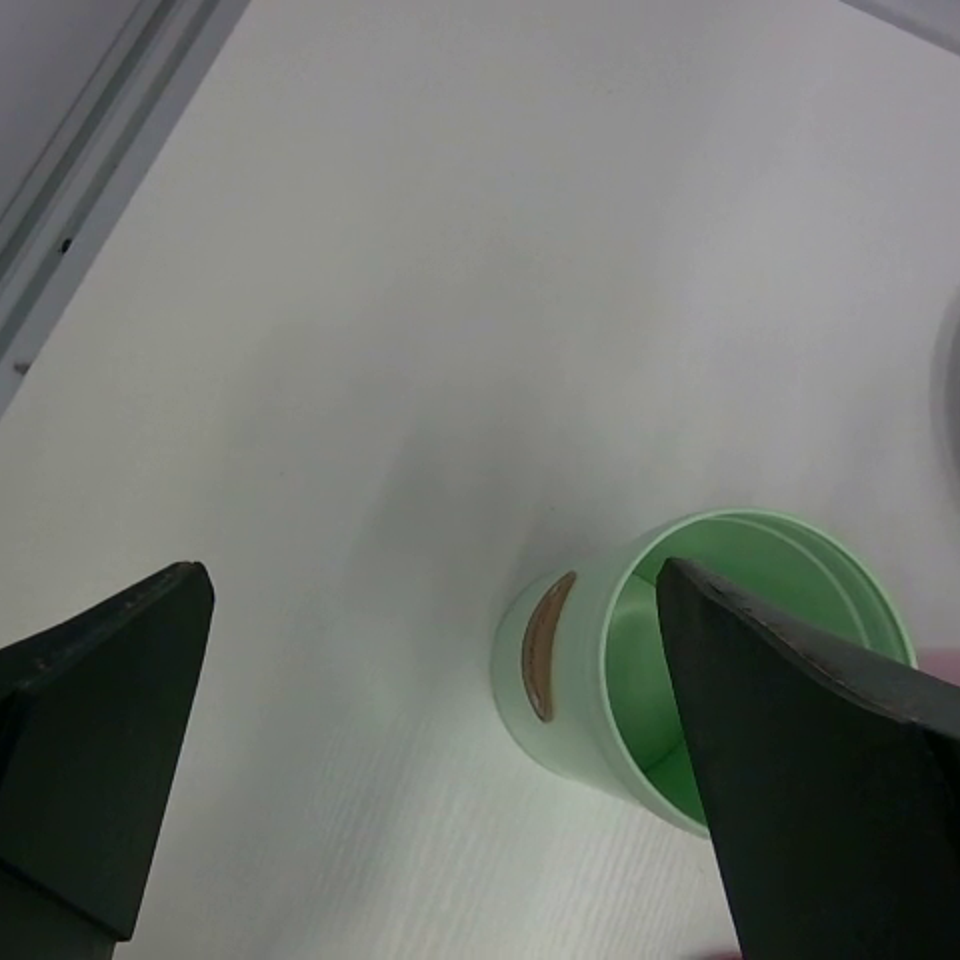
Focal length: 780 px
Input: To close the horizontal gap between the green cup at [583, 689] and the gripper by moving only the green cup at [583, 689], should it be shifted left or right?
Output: Left.
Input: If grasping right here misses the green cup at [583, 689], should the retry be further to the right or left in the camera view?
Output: Right.
